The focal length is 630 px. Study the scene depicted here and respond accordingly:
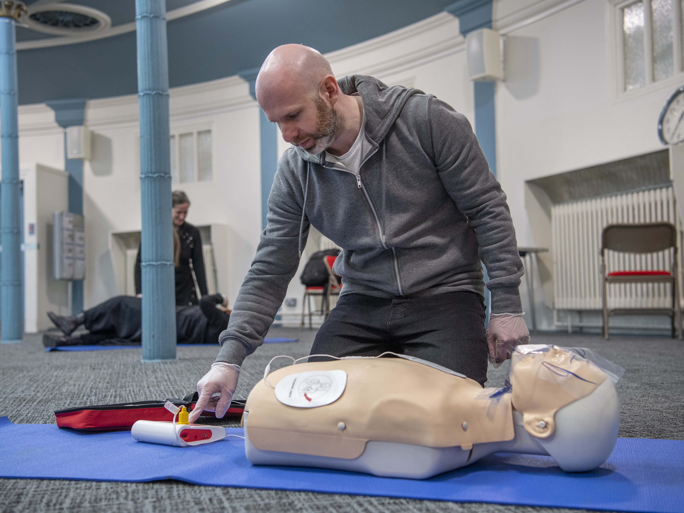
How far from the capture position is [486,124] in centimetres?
567

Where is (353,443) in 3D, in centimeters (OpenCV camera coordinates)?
(2, 31, 102)

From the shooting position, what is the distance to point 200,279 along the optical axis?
4.40 metres

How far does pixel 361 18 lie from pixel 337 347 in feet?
17.8

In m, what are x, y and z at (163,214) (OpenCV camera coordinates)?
(-0.95, -0.23, 3.33)

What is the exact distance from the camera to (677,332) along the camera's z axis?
443 cm

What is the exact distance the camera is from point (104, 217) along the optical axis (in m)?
8.17

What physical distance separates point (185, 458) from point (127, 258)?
747cm

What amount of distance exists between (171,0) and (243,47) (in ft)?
3.13

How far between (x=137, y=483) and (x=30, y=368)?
2.37 meters

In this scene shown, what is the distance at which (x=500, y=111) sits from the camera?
18.4 feet

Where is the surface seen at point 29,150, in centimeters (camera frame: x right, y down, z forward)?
(-429, -145, 853)

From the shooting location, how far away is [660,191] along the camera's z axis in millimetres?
4496

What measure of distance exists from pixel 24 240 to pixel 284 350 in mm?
5179

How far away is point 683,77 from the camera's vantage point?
13.9 ft

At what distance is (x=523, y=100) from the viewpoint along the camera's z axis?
5393 millimetres

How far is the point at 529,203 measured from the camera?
214 inches

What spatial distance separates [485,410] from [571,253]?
177 inches

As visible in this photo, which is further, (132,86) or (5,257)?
(132,86)

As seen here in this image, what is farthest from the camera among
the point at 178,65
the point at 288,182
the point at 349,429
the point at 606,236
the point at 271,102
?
the point at 178,65

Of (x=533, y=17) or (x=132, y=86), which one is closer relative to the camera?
(x=533, y=17)

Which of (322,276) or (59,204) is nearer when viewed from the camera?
(322,276)

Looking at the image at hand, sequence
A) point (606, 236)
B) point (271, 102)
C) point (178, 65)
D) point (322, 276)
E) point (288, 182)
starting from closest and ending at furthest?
point (271, 102)
point (288, 182)
point (606, 236)
point (322, 276)
point (178, 65)
